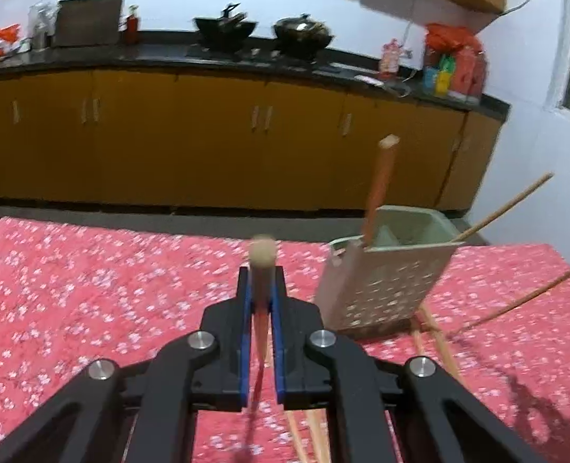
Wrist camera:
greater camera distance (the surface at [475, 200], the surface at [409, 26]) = surface at [475, 200]
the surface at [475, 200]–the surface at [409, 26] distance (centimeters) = 125
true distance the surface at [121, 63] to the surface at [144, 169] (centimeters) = 49
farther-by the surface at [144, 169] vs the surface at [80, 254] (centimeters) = 98
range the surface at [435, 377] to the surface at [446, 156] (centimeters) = 190
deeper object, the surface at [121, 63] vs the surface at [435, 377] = surface at [121, 63]
